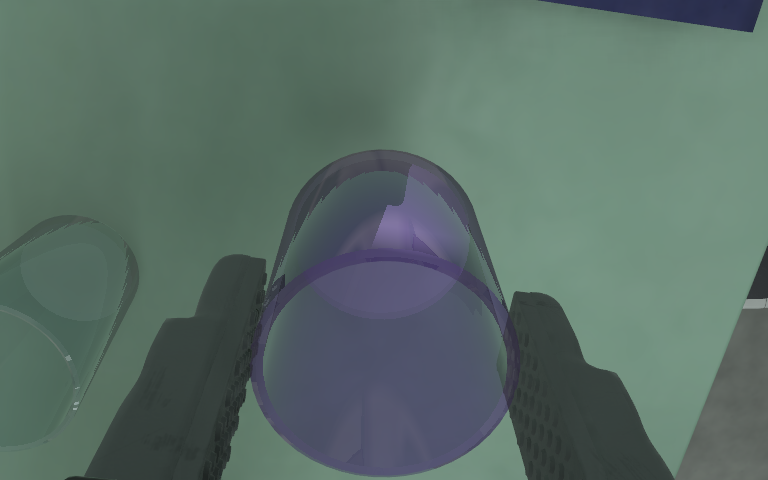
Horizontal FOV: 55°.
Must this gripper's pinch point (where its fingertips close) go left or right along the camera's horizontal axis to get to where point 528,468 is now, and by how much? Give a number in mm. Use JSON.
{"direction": "right", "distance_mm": 26}

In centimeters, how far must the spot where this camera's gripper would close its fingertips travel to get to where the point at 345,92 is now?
14.2

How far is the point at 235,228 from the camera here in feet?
1.007

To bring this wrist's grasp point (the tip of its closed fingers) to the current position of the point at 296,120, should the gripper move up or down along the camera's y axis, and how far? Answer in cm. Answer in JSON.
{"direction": "up", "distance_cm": 6.3}

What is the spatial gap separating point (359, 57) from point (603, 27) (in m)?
0.093

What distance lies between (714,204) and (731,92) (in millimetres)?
47

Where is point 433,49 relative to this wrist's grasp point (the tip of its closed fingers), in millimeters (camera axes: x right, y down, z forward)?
(18, -89, 115)

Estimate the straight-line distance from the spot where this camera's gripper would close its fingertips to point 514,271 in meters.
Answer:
0.163

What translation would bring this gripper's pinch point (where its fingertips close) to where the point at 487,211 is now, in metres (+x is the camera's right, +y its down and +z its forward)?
(0.043, -0.028, 0.141)

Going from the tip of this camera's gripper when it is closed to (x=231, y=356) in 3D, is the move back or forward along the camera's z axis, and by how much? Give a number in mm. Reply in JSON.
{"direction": "back", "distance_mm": 42}

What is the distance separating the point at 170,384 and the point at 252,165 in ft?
0.631

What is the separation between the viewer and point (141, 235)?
308 mm

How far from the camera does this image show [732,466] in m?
1.382

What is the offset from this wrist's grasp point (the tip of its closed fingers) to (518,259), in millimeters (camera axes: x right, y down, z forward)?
(57, -8, 151)

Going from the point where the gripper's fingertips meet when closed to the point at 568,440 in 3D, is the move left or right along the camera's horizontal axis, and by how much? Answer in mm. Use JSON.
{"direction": "right", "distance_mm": 29}

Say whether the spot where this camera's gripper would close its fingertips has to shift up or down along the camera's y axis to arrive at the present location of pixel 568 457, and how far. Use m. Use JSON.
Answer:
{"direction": "down", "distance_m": 0.018}

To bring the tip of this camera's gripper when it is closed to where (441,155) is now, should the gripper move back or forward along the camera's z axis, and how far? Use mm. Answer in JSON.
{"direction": "forward", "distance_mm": 131}

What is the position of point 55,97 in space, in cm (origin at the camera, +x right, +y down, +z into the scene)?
(-12.7, -5.5, 28.4)

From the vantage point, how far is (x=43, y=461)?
35.4 centimetres

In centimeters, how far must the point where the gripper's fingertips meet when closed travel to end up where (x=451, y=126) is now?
14.3
